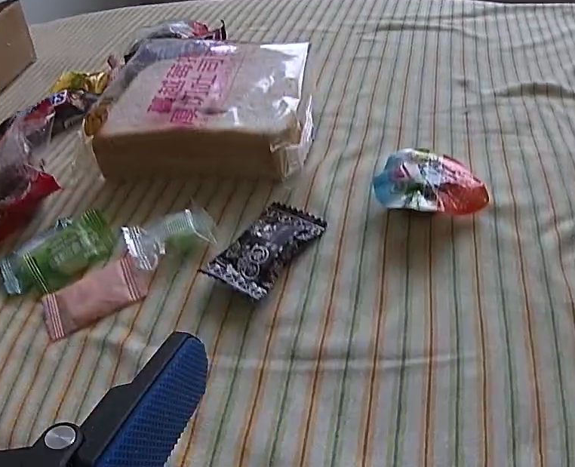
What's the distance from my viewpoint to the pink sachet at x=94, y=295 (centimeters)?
~18.1cm.
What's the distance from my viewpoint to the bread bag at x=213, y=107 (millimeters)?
~211mm.
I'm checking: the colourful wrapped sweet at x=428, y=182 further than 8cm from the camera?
Yes.
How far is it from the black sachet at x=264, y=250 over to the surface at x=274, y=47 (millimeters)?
~120mm.
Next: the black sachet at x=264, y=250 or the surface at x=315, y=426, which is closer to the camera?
The surface at x=315, y=426.
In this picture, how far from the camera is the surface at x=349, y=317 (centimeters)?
~16.4cm.
